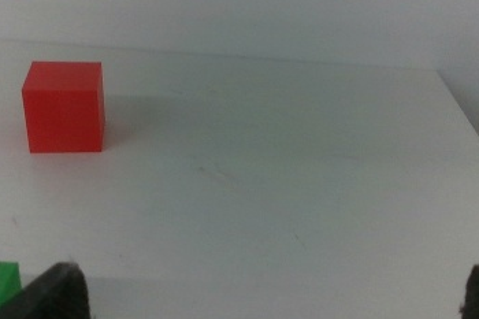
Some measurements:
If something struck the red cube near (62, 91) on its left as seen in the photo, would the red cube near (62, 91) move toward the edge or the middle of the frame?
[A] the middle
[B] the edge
A
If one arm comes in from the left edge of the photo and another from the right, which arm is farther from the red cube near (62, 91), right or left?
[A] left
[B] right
B
